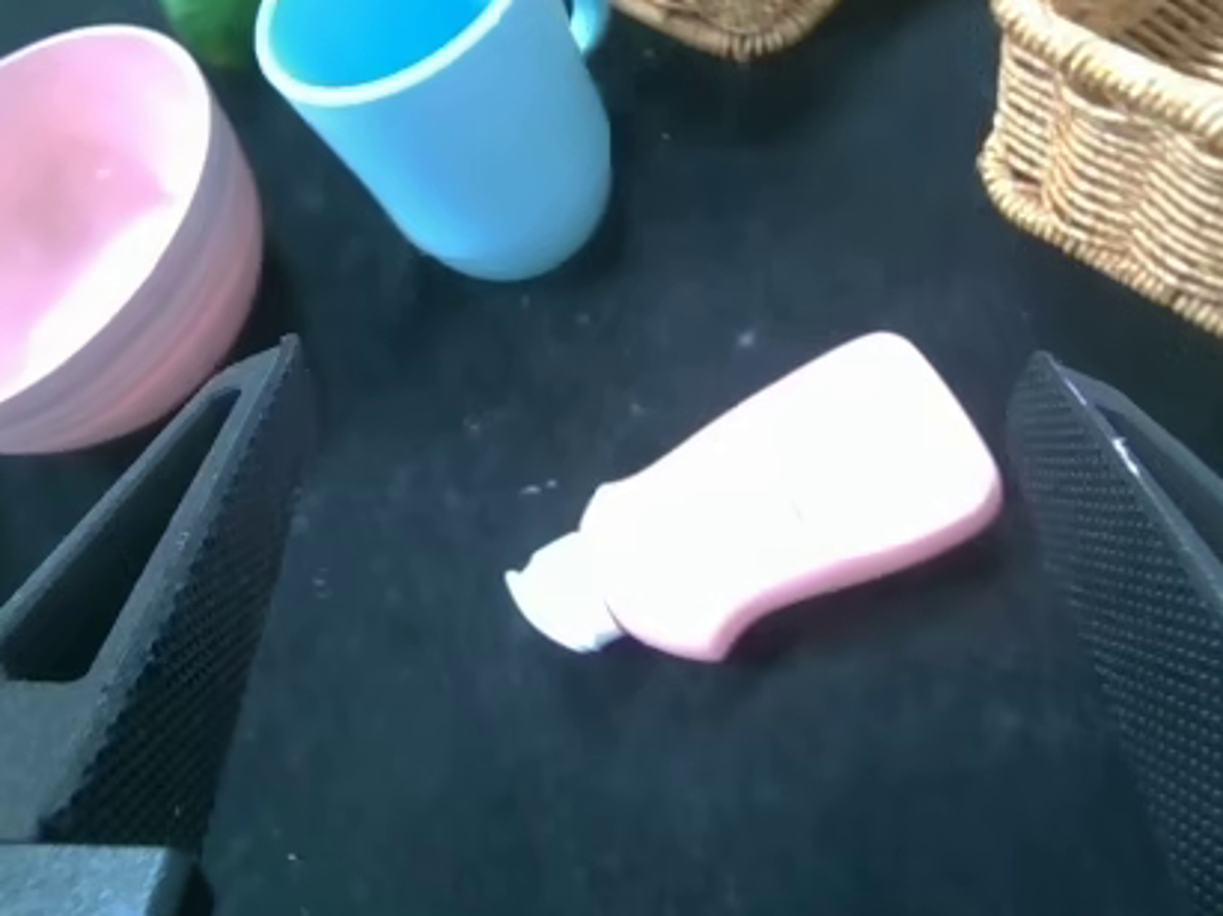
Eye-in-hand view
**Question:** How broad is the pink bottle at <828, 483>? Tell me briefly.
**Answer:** Something like 4.6 centimeters.

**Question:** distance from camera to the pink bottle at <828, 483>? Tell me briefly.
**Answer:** About 22.2 centimeters from the camera.

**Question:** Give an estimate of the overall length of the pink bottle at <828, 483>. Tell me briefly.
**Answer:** Best guess, 11.2 centimeters.

